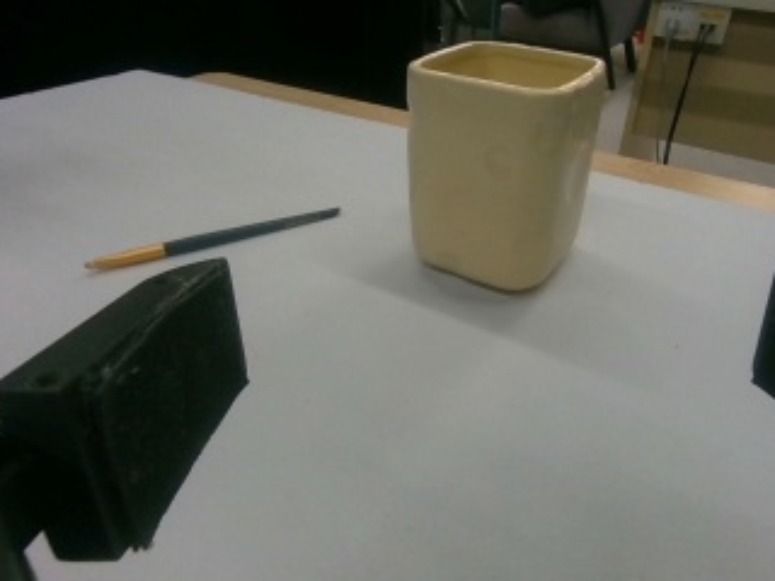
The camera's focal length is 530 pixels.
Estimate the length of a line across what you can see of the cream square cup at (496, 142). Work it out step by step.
Physical size ≈ 13.3 cm
Edges: (474, 279), (512, 45)
Apparent size = √((512 - 474)² + (279 - 45)²) = 237 px
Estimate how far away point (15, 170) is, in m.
0.407
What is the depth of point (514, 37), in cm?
314.1
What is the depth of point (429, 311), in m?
0.276
